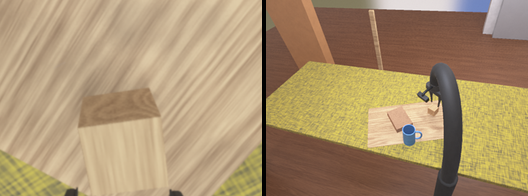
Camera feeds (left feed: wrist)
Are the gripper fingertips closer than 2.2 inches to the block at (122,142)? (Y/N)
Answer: Y.
